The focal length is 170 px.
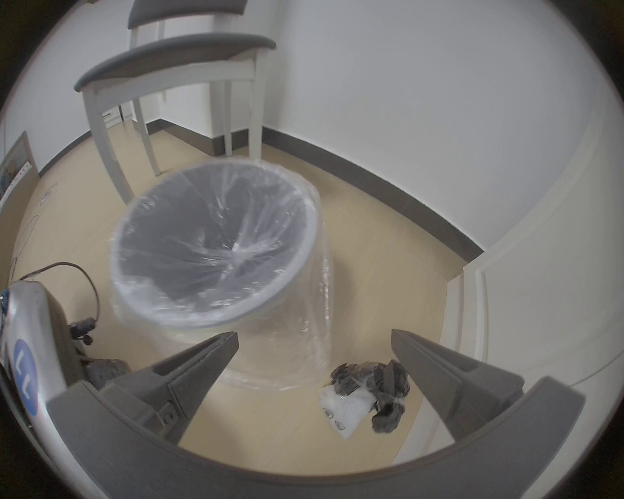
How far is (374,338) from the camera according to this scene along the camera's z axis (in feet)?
1.133

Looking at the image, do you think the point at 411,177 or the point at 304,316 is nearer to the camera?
the point at 304,316

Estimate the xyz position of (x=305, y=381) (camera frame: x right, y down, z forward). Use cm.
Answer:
(-1.2, 24.7, 26.7)

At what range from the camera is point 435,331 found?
378 millimetres

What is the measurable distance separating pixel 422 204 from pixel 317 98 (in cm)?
59.4

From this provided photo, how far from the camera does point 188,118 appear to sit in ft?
1.863

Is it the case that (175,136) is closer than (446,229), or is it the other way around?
(446,229)

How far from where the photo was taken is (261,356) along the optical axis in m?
0.279

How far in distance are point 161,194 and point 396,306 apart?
0.530 m

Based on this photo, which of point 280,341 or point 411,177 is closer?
point 280,341

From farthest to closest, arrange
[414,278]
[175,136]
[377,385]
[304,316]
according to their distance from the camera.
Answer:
[175,136] > [414,278] > [304,316] > [377,385]

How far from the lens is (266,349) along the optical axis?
288 mm

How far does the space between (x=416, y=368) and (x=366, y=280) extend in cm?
38.1

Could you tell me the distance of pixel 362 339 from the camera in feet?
1.108

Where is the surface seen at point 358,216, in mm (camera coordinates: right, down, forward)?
(165, -118, 582)

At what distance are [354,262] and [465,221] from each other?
49.5 centimetres

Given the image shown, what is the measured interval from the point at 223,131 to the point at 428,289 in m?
0.998

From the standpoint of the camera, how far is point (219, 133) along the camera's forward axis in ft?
1.907

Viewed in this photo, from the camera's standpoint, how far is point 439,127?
0.379 metres

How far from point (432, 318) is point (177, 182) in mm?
642

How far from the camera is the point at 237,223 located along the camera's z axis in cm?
24.4

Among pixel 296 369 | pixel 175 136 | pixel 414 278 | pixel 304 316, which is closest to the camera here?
pixel 296 369

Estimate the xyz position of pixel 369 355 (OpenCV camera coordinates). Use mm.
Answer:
(125, 228, 319)
